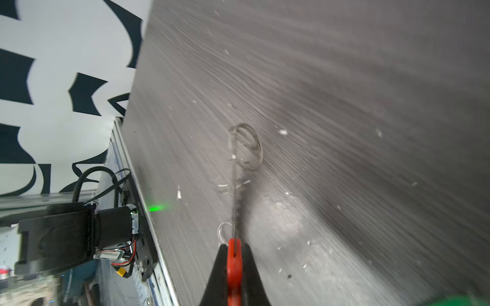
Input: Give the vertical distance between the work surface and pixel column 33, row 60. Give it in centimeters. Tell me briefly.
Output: Its height is 15.6cm.
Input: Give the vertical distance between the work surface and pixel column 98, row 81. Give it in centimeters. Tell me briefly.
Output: It's 4.6cm up.
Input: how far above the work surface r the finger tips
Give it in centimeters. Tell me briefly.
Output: The drop is 6.0cm.
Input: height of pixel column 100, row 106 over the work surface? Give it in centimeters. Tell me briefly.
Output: It's 3.3cm up.
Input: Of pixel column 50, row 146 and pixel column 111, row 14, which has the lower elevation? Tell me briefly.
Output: Pixel column 111, row 14 is lower.
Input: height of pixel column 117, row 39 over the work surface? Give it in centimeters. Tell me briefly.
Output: It's 2.4cm up.
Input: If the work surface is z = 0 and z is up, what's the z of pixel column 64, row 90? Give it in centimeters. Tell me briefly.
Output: Its height is 10.7cm.
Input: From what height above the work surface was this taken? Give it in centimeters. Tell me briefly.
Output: It's 13.1cm up.
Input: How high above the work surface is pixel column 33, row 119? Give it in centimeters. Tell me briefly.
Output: Its height is 15.5cm.
